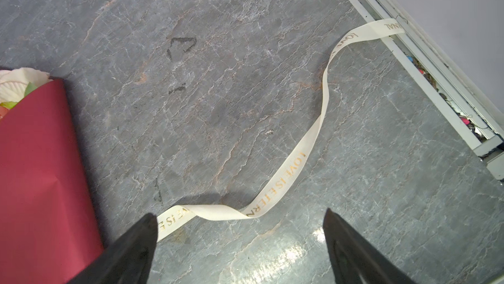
Q: Are both of these false from the camera's view: 'the cream ribbon at x=179, y=214 is right of the gripper' and 'the gripper is left of the cream ribbon at x=179, y=214'?
A: Yes
Q: If the gripper must avoid moving toward the cream ribbon at x=179, y=214, should it shift left or right in the camera image?
A: Right
